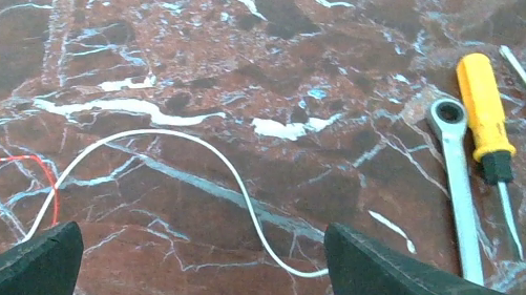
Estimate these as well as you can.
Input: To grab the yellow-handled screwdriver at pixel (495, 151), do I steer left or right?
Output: Confirmed: right.
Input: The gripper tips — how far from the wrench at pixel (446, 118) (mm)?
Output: About 190 millimetres.
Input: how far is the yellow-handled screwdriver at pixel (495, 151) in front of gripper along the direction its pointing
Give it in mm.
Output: About 74 millimetres, forward only.
